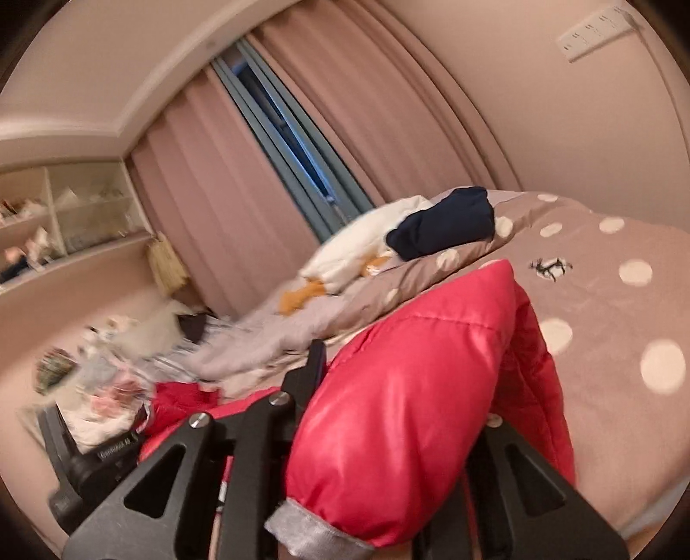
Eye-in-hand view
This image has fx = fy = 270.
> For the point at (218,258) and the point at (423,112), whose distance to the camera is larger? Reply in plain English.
the point at (218,258)
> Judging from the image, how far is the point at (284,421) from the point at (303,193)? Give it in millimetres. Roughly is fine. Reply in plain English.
1474 mm or so.
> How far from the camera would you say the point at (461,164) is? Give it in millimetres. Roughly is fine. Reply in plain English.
Somewhere near 1260 mm.
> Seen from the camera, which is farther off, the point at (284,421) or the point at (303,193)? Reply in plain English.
Probably the point at (303,193).
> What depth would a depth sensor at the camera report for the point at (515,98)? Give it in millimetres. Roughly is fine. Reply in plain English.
Close to 785 mm.
